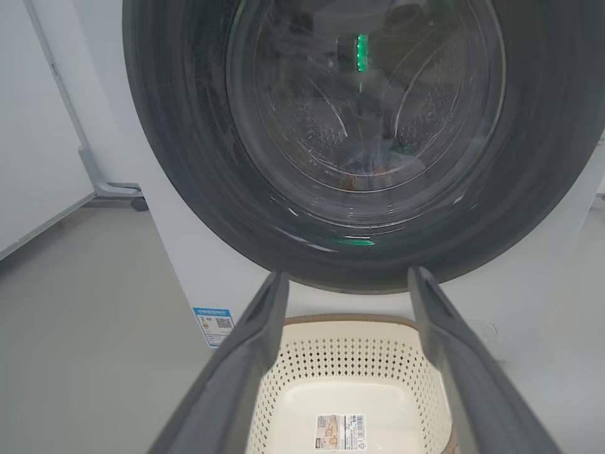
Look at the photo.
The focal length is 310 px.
- camera to the round washing machine door @ (190, 158) distance pls
Answer in metres.
- about 0.360 m
- What's the camera depth reading for the spot at pixel (489, 161)? Answer in metres.
- about 0.320 m
- What's the straight distance from the spot at pixel (548, 349) over to the round washing machine door @ (190, 158)? Answer in metres.
- about 0.800 m
- How far are the spot at pixel (60, 162) and the spot at pixel (413, 198) from each other? Answer in metres.
- about 1.212 m
